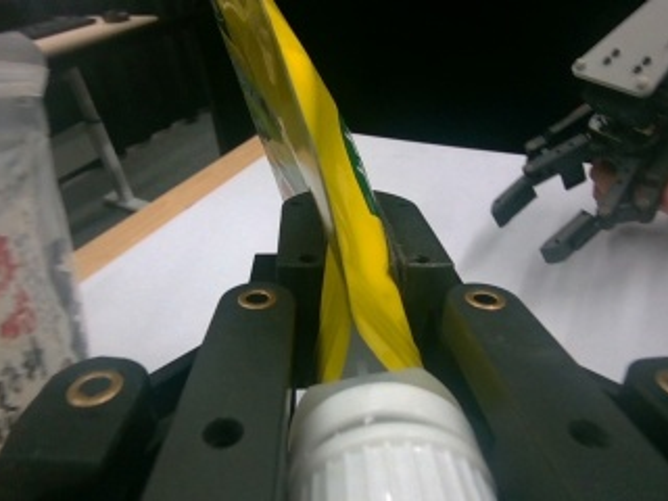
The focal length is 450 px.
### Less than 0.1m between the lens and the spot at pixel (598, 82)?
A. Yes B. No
B.

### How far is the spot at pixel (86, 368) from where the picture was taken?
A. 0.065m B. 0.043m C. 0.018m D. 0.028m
A.

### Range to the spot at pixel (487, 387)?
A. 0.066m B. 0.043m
A.

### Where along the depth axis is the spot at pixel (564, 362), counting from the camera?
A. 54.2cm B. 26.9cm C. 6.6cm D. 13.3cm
C.

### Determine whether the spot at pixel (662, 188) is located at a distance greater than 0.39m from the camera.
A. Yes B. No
B.

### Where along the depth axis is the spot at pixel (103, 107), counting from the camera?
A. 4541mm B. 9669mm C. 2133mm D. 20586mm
C.

